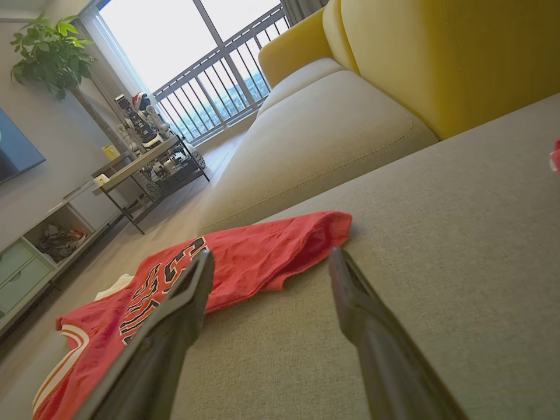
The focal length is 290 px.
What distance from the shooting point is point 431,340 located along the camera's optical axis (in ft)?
0.55

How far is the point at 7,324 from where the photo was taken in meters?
1.49

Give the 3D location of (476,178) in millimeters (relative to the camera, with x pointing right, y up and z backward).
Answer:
(174, 28, -261)

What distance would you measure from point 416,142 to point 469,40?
0.18 metres

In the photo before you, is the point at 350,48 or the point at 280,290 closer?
the point at 280,290

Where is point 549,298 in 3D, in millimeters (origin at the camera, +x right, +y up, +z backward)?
(143, -47, -154)

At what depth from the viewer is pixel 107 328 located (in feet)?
1.17

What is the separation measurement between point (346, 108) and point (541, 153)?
1.806 feet

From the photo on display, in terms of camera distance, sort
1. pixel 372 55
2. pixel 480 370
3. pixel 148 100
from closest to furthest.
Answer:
pixel 480 370 < pixel 372 55 < pixel 148 100

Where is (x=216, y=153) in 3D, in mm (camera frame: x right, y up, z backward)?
(-632, 572, -2862)

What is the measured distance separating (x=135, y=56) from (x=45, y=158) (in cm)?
151.2

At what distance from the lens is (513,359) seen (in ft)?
0.47

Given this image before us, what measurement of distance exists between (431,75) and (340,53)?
1179mm

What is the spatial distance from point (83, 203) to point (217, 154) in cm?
122.1

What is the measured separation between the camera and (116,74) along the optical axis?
286.2cm

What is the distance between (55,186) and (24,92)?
2.834 feet

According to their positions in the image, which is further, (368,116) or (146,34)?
(146,34)

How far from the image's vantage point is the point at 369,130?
0.56 metres

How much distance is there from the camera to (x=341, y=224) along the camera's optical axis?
28.0cm

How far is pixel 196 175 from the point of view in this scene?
2.31 meters

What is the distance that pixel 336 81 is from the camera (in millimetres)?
1099

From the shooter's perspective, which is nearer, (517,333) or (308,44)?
(517,333)

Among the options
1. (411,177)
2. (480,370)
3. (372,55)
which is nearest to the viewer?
(480,370)
